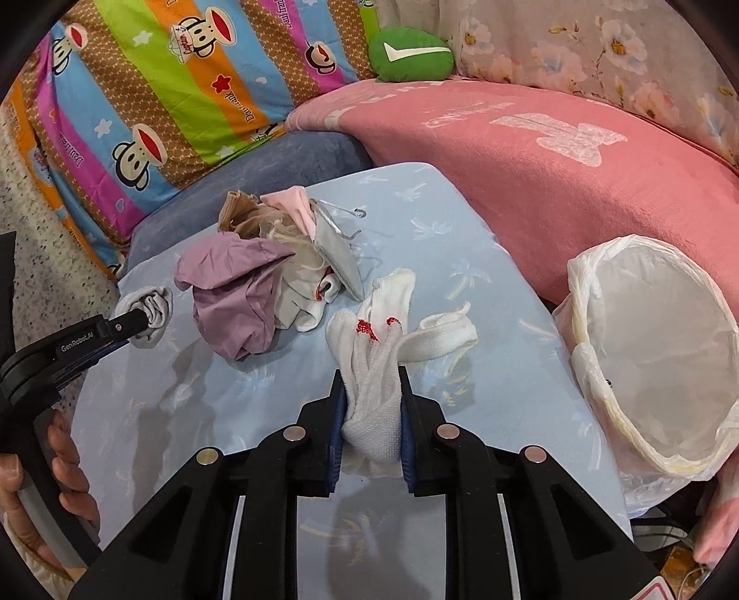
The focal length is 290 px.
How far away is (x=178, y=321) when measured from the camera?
12.00 inches

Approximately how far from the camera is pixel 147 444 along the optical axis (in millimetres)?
200

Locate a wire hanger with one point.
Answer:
(360, 214)

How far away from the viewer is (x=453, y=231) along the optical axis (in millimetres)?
290

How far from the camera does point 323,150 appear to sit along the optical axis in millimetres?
660

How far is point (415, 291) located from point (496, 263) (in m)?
0.084

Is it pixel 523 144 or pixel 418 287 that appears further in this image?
pixel 523 144

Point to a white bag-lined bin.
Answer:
(669, 346)

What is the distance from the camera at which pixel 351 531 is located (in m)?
0.136

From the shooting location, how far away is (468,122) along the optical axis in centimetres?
40.3

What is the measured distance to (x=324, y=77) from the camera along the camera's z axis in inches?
32.04

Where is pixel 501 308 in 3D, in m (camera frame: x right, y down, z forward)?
(0.105, -0.002, 0.215)

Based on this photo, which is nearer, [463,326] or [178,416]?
[463,326]

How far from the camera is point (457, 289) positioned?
238 mm

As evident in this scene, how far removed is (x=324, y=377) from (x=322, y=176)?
625 mm

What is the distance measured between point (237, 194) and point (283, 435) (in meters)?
0.225

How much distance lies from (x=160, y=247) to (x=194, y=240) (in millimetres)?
168

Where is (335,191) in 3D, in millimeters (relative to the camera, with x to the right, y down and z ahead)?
(-56, -184, 413)

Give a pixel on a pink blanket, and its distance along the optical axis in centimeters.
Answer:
(554, 175), 28.8 centimeters

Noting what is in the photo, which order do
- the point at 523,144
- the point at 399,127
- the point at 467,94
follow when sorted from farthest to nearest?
the point at 467,94
the point at 399,127
the point at 523,144
